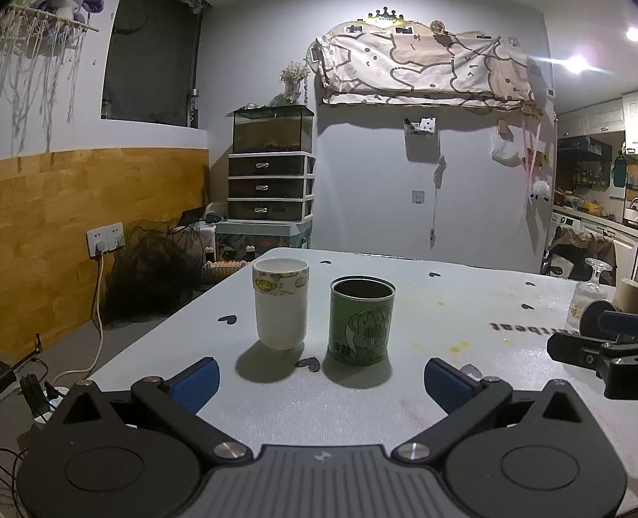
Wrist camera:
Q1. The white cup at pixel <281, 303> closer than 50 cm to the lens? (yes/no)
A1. yes

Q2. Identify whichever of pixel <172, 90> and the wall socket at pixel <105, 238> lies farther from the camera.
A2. pixel <172, 90>

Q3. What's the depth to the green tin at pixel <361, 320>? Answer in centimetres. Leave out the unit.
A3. 32.1

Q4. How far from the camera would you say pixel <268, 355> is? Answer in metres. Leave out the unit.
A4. 0.348

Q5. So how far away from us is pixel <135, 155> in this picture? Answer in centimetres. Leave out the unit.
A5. 96.9

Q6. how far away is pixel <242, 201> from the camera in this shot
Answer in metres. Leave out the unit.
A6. 1.236

